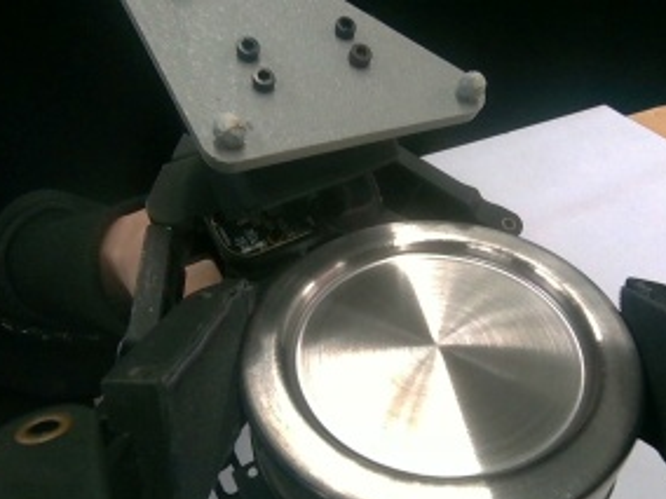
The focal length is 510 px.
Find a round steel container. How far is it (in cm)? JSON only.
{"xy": [442, 378], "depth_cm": 8.0}
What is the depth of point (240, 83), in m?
0.10
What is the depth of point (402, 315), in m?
0.09
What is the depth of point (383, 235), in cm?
9.9
